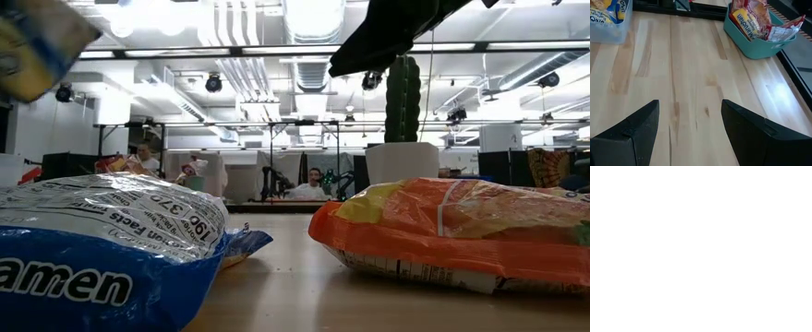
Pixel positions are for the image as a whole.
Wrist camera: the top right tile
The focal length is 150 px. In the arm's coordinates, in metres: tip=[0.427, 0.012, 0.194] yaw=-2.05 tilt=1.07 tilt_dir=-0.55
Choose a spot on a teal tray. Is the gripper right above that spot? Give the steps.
Teal tray: at (759, 46)
Spot straight below the gripper: (670, 165)
Gap right in the image: about 0.225 m
Gap up in the image: about 0.283 m
Image right, in the arm's axes = (cos(yaw), sin(yaw)) = (cos(-2.05), sin(-2.05)) = (-0.461, -0.887)
Image up, in the arm's axes = (-sin(yaw), cos(yaw)) = (0.887, -0.461)
Move = gap right * image right + gap up * image up = 0.225 * (-0.461, -0.887) + 0.283 * (0.887, -0.461) = (0.147, -0.330) m
Goal = tip + move = (0.427, 0.012) + (0.147, -0.330) = (0.574, -0.318) m
Distance to move = sqrt(0.147^2 + (-0.330)^2) = 0.361 m
Lined up (within 0.02 m)? 0.361 >= 0.02, so no
